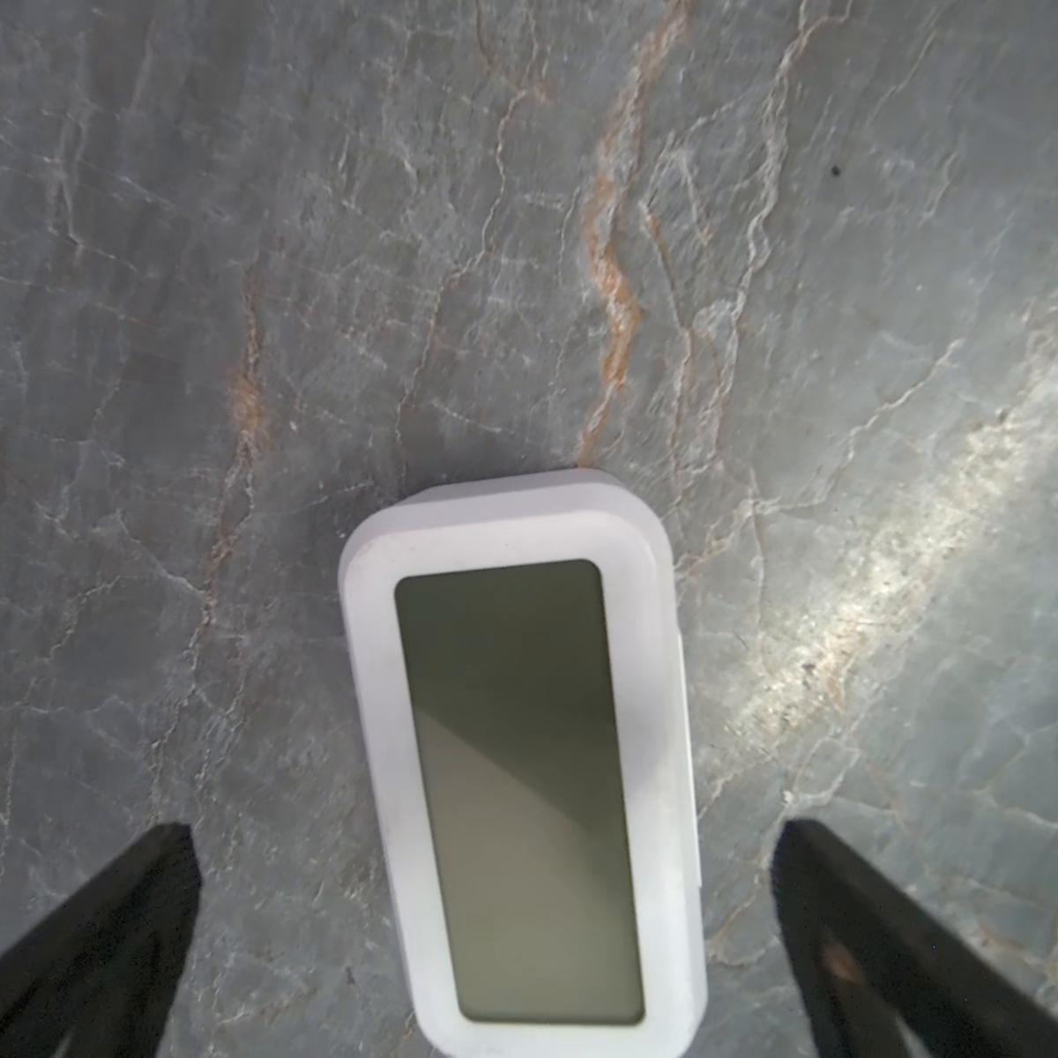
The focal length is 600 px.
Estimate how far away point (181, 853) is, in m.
0.092
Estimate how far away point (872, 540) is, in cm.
15.4
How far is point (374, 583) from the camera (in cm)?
12.6
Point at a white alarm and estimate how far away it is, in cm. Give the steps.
Location: (509, 585)
Edges: (373, 789), (690, 757)
Span in the image = √((690 − 373)² + (789 − 757)²) = 319 px
Real span ≈ 6.8 cm
Depth = focal length × real span ÷ span in the image = 600 × 6.8 ÷ 319 = 12.8 cm
